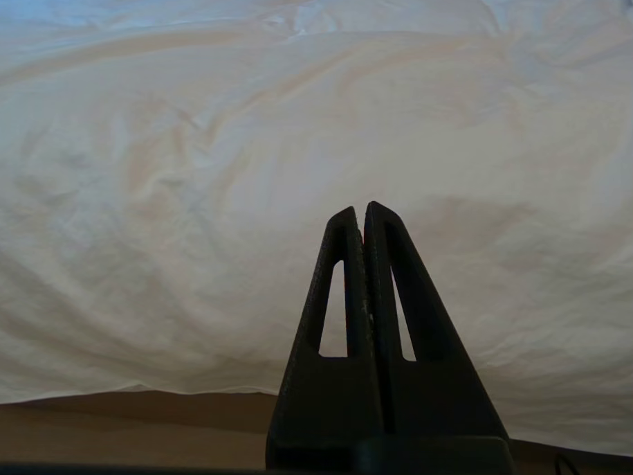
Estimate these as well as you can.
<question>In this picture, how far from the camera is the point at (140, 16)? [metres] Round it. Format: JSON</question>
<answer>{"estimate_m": 0.72}</answer>
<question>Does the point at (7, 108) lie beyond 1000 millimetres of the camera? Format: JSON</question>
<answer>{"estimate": false}</answer>
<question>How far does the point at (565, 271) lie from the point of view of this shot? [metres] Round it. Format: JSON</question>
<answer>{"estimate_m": 0.34}</answer>
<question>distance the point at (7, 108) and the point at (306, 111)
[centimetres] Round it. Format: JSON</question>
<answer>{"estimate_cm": 30}</answer>
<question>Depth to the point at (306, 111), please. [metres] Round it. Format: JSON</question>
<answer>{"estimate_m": 0.44}</answer>
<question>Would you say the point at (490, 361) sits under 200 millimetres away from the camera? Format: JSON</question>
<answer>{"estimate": false}</answer>
